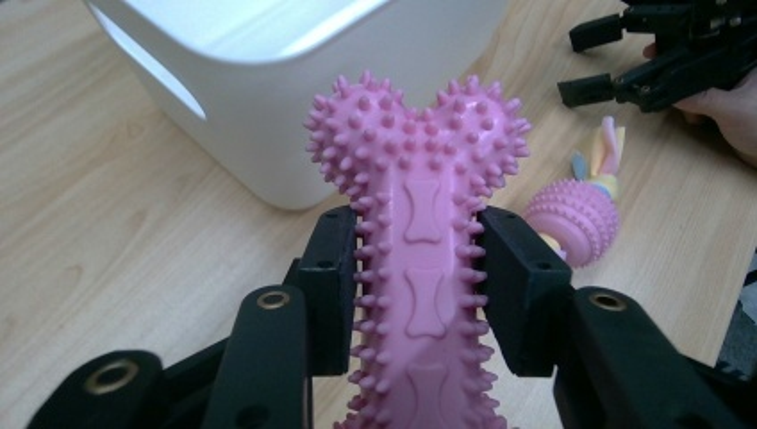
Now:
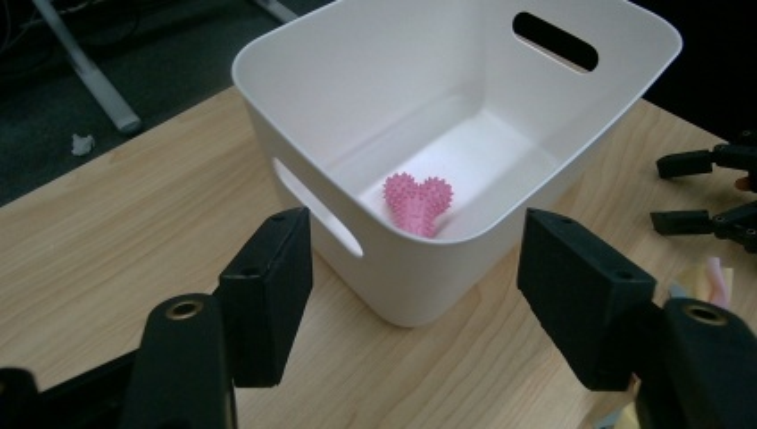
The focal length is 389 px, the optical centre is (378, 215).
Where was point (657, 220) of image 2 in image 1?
[564, 91]
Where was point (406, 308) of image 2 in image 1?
[275, 181]
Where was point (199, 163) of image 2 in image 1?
[51, 51]
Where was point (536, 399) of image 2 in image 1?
hidden
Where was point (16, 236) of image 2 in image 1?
out of view
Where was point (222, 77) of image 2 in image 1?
out of view
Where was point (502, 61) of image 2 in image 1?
out of view
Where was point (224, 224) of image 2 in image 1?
[86, 118]
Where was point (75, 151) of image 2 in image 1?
out of view
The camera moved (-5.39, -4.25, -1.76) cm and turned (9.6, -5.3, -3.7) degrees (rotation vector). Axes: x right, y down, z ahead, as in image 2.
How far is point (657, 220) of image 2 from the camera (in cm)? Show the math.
Same point in image 1: (564, 91)
Lens distortion: small
Without the rotation = (564, 91) rotated by (-9.6, 5.3, 3.7) degrees = (608, 169)
Shift in y = 169 - 220 = -51 px
Pixels from centre = 169 - 215 = -46 px
Depth = (focal length · move down - pixels from centre · move ahead) / shift = (389 · (-4.25) - (-46) · (-1.76)) / (-51) = (-1653.25 - 80.96) / (-51) = -1734.21 / (-51) = 34.0 cm
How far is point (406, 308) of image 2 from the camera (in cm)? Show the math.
Same point in image 1: (275, 181)
Lens distortion: small
Without the rotation = (275, 181) rotated by (-9.6, 5.3, 3.7) degrees = (313, 241)
Shift in x = 313 - 406 = -93 px
Pixels from centre = 313 - 378 = -65 px
Depth = (focal length · move right - pixels from centre · move ahead) / shift = (389 · (-5.39) - (-65) · (-1.76)) / (-93) = (-2096.71 - 114.4) / (-93) = -2211.11 / (-93) = 23.8 cm
